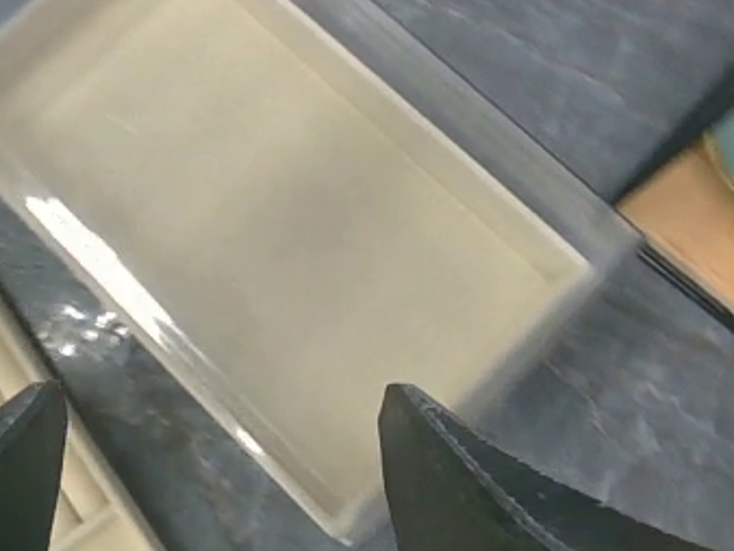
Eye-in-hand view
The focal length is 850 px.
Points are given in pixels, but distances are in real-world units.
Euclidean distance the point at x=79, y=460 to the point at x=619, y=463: 8.7 inches
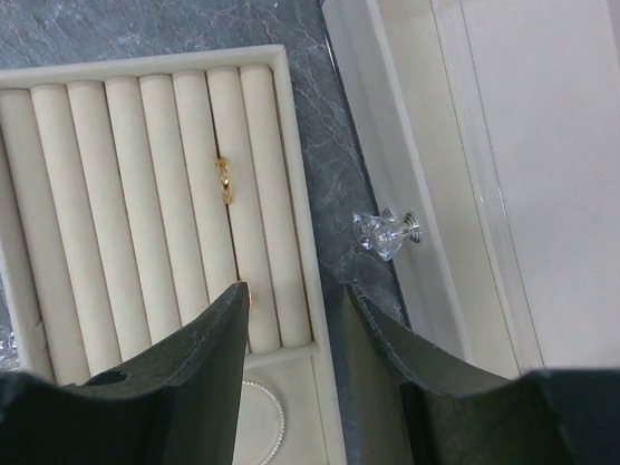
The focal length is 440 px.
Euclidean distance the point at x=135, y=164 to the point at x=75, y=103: 1.4 inches
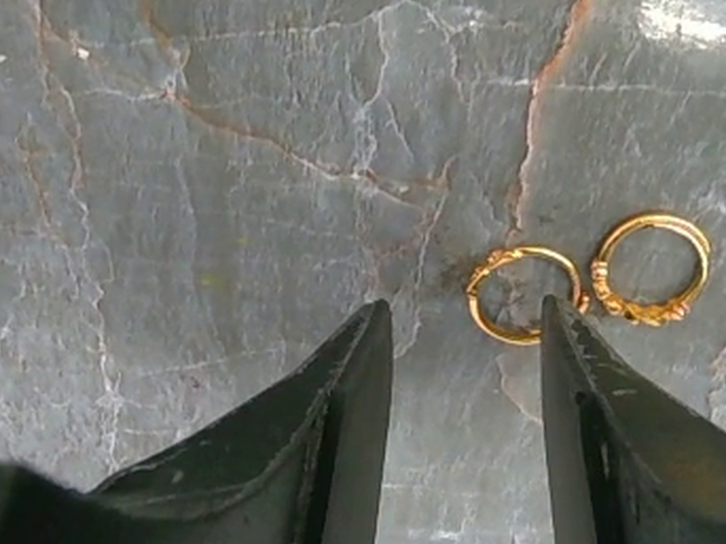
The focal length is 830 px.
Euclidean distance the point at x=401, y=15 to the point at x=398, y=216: 1.4 inches
